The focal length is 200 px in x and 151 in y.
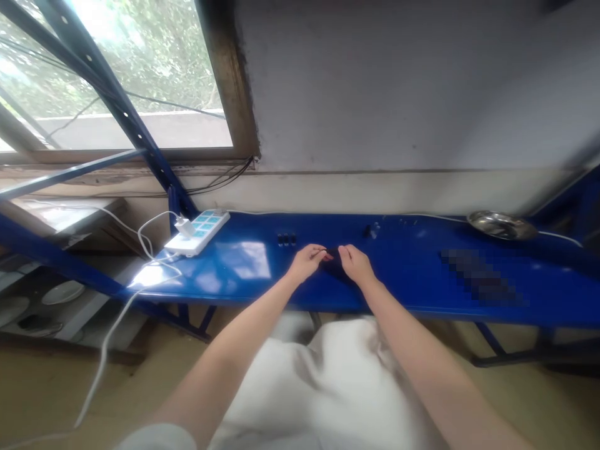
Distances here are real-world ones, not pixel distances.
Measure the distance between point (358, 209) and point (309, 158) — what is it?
25.9 cm

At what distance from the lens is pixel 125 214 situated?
0.73 metres

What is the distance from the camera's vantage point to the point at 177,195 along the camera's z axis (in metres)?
0.63

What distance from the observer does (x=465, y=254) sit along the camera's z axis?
500mm

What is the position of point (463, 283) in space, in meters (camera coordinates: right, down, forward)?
(0.388, 0.184, 0.486)

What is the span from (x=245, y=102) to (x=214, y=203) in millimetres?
408

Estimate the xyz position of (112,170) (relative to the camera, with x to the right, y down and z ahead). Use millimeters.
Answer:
(-643, -245, 638)

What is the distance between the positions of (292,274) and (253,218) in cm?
35.8

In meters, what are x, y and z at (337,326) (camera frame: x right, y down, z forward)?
(0.068, 0.249, 0.361)

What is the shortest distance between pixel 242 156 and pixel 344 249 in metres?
0.45

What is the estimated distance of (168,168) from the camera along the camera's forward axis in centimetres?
57.6

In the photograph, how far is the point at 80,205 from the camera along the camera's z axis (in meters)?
0.62

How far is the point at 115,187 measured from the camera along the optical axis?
655 millimetres

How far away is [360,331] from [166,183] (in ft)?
2.37

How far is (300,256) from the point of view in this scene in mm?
425

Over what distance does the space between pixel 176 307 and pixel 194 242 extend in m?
0.38

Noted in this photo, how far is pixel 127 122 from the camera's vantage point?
0.47m

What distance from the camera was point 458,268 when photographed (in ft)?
1.64
